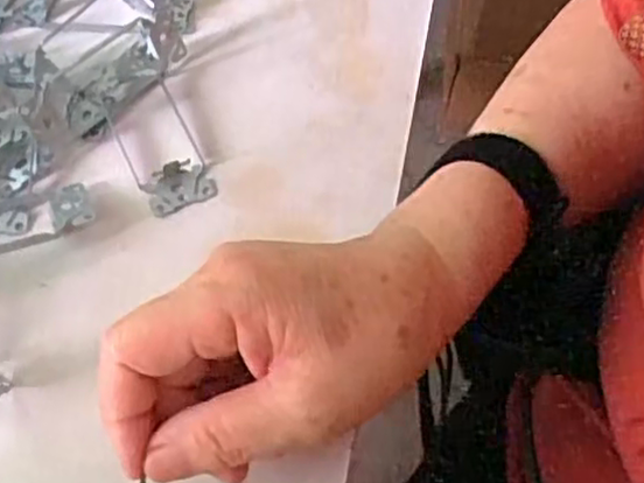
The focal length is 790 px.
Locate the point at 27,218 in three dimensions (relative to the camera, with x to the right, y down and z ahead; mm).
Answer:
(-147, -11, 380)

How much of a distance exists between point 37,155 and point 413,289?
216mm

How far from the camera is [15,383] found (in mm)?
341

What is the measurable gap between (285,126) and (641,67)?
0.569ft

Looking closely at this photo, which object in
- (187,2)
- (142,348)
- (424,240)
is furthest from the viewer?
(187,2)

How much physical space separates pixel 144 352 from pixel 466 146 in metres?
0.164

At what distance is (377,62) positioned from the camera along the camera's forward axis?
0.443 metres

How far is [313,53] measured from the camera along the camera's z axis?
44.7 centimetres

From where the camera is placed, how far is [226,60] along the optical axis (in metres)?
0.438

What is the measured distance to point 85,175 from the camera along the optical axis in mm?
397

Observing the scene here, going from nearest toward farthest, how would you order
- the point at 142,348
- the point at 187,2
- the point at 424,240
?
the point at 142,348 → the point at 424,240 → the point at 187,2

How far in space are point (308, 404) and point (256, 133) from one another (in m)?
0.182

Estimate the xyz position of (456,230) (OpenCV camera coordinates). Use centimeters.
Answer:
(5.1, -0.5, 31.0)

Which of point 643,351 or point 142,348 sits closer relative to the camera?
point 142,348

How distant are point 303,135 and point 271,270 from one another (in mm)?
154

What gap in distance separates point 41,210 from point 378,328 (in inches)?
7.59

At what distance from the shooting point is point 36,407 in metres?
0.336

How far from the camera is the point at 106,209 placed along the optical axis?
386 mm

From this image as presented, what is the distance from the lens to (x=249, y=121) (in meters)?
0.417

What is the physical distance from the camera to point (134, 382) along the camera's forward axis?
0.277 metres

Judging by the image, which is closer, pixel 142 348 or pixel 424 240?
pixel 142 348

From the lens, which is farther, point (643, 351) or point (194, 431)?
point (643, 351)

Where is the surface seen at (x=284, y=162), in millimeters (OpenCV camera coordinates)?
(-21, -41, 406)
